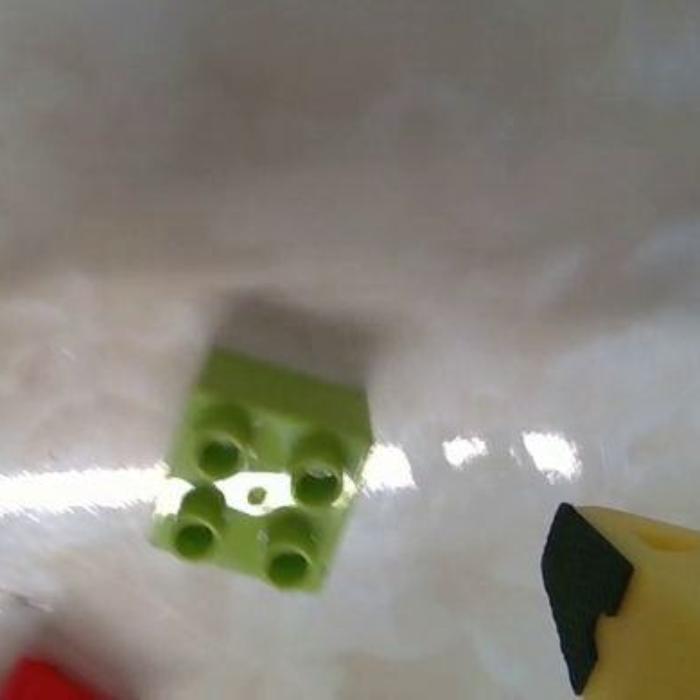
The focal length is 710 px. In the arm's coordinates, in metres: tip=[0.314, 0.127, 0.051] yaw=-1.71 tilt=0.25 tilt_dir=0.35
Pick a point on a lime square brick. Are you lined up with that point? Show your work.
Lime square brick: at (273, 440)
Going straight down, the gripper lands at: (275, 460)
Gap right in the image ~ 0.000 m
Gap up in the image ~ 0.003 m
Image right, in the arm's axes = (cos(yaw), sin(yaw)) = (cos(-1.71), sin(-1.71)) = (-0.139, -0.990)
Image up, in the arm's axes = (-sin(yaw), cos(yaw)) = (0.990, -0.139)
Move = gap right * image right + gap up * image up = 0.000 * (-0.139, -0.990) + 0.003 * (0.990, -0.139) = (0.003, 0.000) m
New position = tip + move = (0.314, 0.127) + (0.003, 0.000) = (0.317, 0.127) m
Distance to move = sqrt(0.003**2 + 0.000**2) = 0.003 m
Lined up (within 0.02 m)? 0.003 < 0.02, so yes
